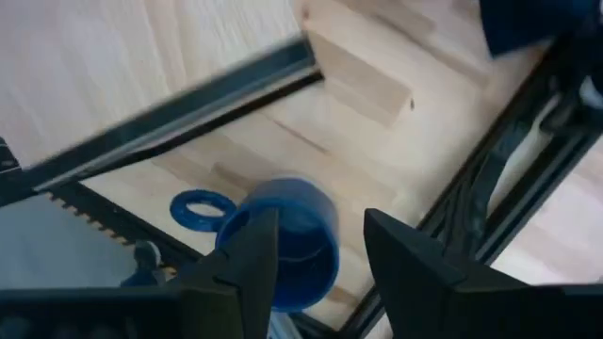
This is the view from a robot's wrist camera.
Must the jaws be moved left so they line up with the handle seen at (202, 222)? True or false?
True.
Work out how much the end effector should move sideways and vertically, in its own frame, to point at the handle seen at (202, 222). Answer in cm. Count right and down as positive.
(-10.2, 9.2)
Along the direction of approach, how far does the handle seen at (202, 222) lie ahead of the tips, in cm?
15.4
